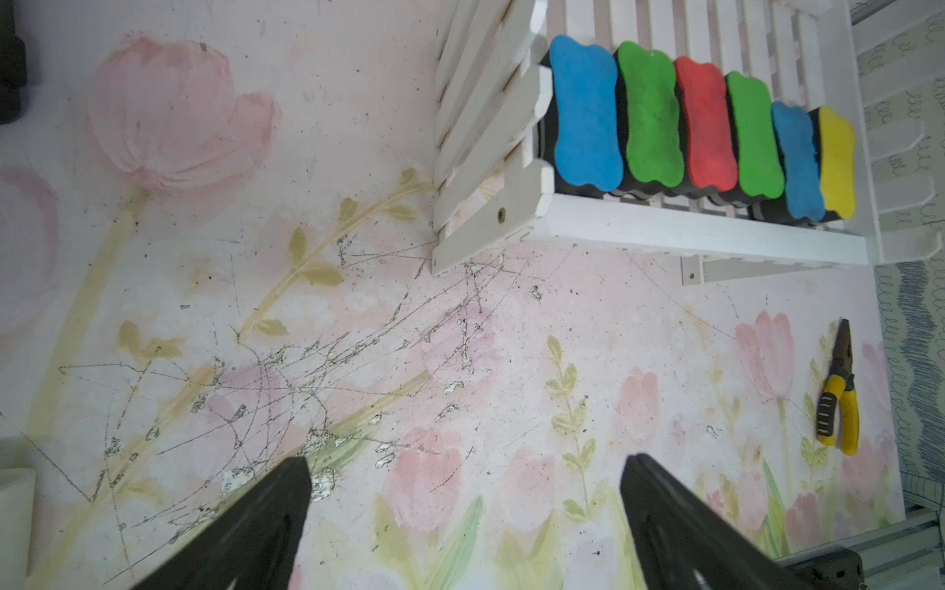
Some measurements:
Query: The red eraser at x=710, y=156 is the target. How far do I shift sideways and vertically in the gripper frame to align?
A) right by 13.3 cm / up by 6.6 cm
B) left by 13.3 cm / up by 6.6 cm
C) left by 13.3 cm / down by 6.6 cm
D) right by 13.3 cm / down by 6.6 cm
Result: A
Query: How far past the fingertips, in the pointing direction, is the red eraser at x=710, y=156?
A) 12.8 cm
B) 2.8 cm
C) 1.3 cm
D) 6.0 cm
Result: A
